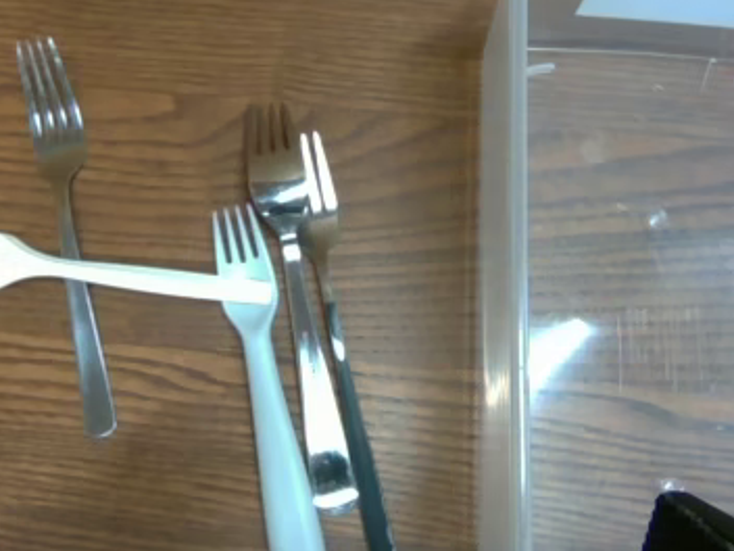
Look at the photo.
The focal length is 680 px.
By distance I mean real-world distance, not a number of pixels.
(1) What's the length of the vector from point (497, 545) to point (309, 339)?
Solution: 11.5 centimetres
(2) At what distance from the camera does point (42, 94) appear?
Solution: 31.8 centimetres
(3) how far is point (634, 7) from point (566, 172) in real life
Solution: 7.8 centimetres
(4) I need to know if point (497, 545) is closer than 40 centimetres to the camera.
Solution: yes
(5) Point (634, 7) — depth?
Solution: 31.2 centimetres
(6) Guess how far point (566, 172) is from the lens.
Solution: 32.7 centimetres
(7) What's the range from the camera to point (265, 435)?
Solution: 28.5 centimetres
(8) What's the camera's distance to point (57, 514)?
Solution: 27.4 centimetres
